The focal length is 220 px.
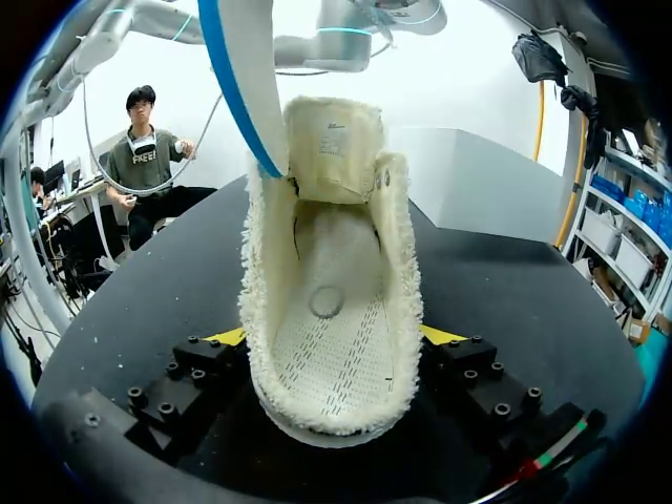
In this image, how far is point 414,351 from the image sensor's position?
0.07 m

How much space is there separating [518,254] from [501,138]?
1583 millimetres

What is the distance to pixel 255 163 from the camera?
0.325 feet

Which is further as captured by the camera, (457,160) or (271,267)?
(457,160)

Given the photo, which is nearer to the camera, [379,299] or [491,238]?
[379,299]

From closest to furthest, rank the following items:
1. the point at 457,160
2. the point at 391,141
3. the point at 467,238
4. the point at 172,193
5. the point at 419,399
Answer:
1. the point at 419,399
2. the point at 457,160
3. the point at 467,238
4. the point at 391,141
5. the point at 172,193

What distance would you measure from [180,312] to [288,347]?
0.295 ft

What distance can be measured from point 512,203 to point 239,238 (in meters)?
0.39

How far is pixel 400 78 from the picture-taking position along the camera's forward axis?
106.0 centimetres

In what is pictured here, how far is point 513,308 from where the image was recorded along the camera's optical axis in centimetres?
15.0

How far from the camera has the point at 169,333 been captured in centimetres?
10.8

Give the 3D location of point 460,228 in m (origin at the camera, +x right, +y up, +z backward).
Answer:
(0.181, 0.032, -0.290)

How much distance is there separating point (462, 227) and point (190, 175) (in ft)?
6.18

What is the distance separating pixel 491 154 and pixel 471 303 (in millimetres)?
212

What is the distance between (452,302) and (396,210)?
0.11 metres

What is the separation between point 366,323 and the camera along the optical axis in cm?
12.1

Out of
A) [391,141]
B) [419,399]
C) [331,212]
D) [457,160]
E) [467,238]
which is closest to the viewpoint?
[419,399]

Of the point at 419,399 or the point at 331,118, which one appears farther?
the point at 331,118

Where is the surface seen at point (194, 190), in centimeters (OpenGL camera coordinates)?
(-89.0, 37.3, -113.7)

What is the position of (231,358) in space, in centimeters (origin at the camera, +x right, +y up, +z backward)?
(-4.3, -4.4, -7.5)

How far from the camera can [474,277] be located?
0.19m

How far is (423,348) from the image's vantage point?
88 mm

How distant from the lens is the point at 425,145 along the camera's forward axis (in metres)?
0.31
